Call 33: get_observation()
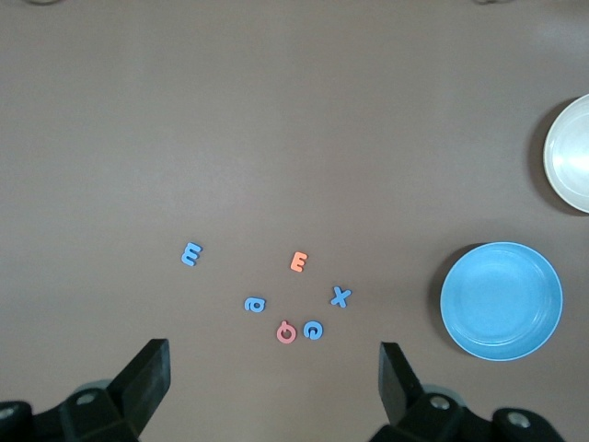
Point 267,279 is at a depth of 0.616 metres.
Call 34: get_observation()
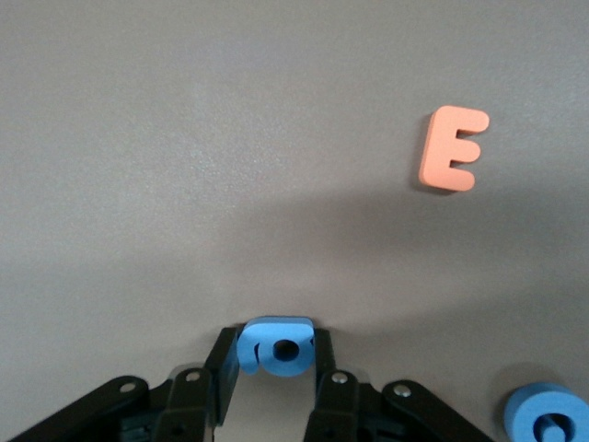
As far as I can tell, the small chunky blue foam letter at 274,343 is 0.152 metres from the camera.
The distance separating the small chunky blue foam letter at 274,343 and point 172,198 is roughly 0.078 metres.
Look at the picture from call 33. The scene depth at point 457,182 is 0.597 metres.
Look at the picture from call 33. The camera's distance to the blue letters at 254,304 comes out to 0.614 metres.
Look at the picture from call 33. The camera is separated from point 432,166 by 0.598 metres.
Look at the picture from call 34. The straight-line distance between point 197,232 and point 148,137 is 0.047 metres.
